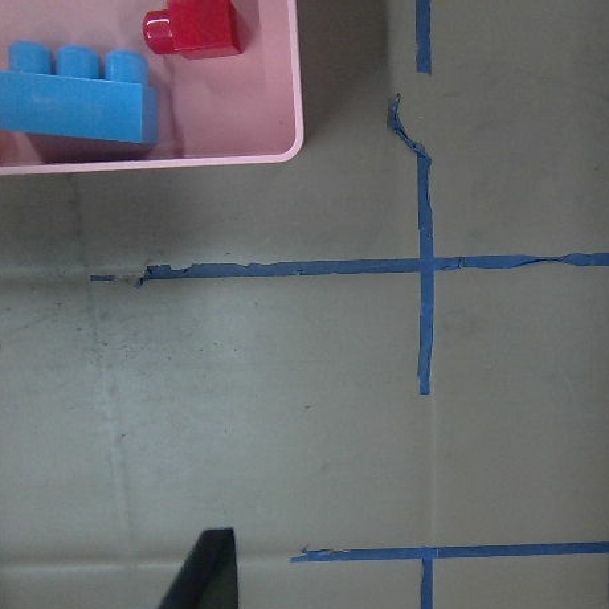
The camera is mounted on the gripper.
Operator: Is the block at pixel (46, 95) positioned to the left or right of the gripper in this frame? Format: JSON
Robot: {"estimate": "left"}
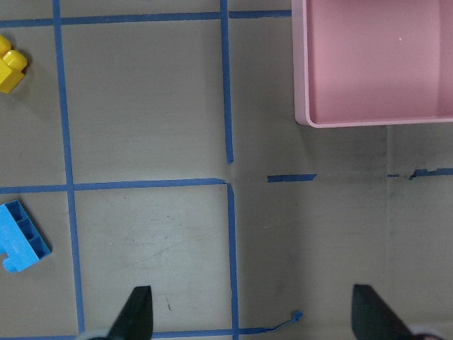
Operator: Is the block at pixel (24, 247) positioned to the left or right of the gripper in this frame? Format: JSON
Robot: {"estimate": "left"}
